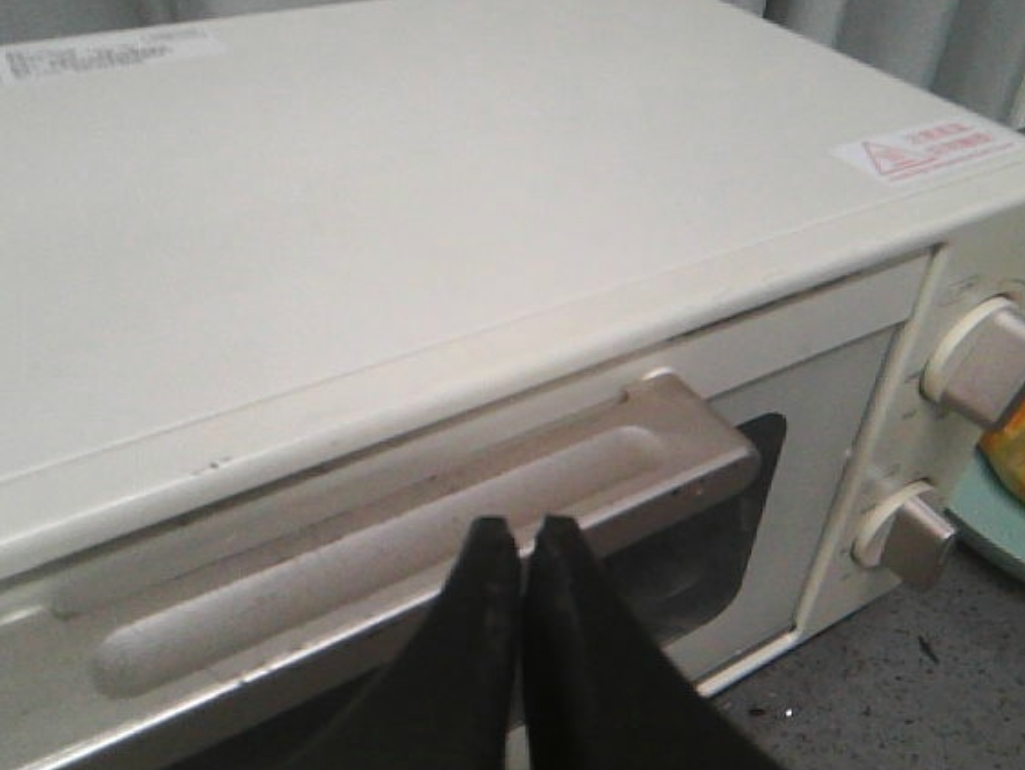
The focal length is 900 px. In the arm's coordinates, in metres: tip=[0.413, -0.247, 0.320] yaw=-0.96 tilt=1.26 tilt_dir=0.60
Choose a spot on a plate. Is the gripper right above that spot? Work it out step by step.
Plate: at (1005, 531)
Going straight down, the gripper lands at: (521, 601)
Offset right in the picture: about 0.222 m
Offset up in the picture: about 0.183 m
Picture right, in the arm's axes = (cos(yaw), sin(yaw)) = (cos(-0.96), sin(-0.96)) = (0.574, -0.819)
Picture up, in the arm's axes = (-sin(yaw), cos(yaw)) = (0.819, 0.574)
Move = offset right * picture right + offset up * picture up = 0.222 * (0.574, -0.819) + 0.183 * (0.819, 0.574) = (0.277, -0.077) m
New position = tip + move = (0.413, -0.247) + (0.277, -0.077) = (0.690, -0.324) m
Distance to move = sqrt(0.277^2 + (-0.077)^2) = 0.288 m
Lined up (within 0.02 m)? 0.288 >= 0.02, so no
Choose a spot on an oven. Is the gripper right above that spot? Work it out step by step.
Oven: at (325, 285)
Going straight down, the gripper lands at: (521, 601)
Offset right in the picture: about -0.038 m
Offset up in the picture: about 0.070 m
Picture right, in the arm's axes = (cos(yaw), sin(yaw)) = (cos(-0.96), sin(-0.96)) = (0.574, -0.819)
Picture up, in the arm's axes = (-sin(yaw), cos(yaw)) = (0.819, 0.574)
Move = offset right * picture right + offset up * picture up = -0.038 * (0.574, -0.819) + 0.070 * (0.819, 0.574) = (0.036, 0.071) m
New position = tip + move = (0.413, -0.247) + (0.036, 0.071) = (0.449, -0.176) m
Distance to move = sqrt(0.036^2 + 0.071^2) = 0.080 m
Lined up (within 0.02 m)? 0.080 >= 0.02, so no
